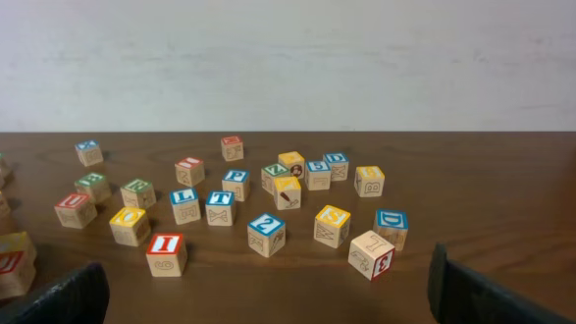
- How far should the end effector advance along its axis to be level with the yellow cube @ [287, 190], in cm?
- about 28.2 cm
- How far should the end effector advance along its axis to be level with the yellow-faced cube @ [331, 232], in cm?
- about 21.4 cm
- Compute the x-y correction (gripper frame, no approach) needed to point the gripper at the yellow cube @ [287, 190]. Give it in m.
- right: 0.025 m, down: 0.112 m
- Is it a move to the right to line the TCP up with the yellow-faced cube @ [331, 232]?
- yes
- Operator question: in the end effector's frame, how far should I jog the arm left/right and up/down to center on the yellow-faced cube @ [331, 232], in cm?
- right: 6.9 cm, down: 12.6 cm
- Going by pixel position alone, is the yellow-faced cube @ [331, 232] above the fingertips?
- yes
